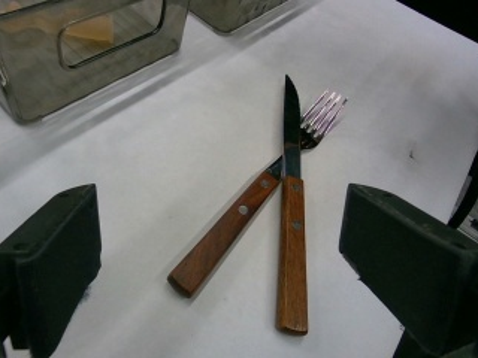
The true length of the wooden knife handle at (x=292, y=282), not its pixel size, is 0.095m.
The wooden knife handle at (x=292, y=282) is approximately 0.015m in width.
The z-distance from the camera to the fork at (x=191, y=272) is 0.172m.
